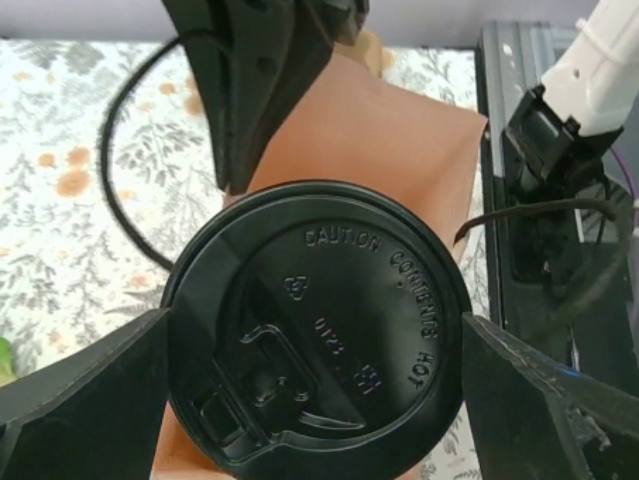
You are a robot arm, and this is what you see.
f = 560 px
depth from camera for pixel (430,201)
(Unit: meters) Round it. 0.33 m
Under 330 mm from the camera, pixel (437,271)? Yes
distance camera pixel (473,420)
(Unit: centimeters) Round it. 13 cm
